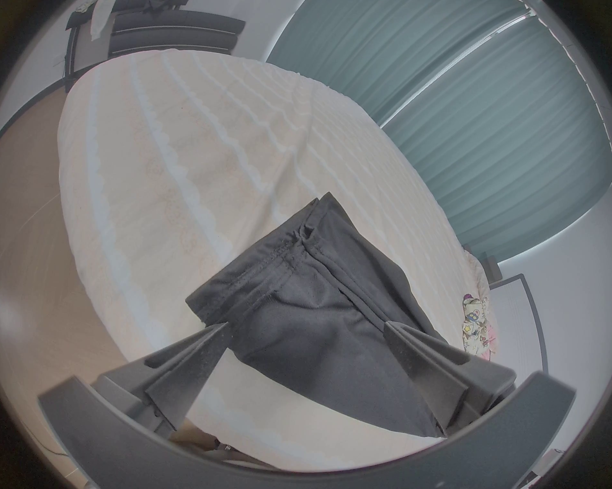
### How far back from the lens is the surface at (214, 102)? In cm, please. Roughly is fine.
Roughly 19 cm.

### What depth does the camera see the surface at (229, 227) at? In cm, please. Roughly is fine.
Depth: 14 cm.

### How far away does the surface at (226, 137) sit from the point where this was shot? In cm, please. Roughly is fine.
18 cm, roughly.

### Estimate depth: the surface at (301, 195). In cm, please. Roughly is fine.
Looks like 21 cm.

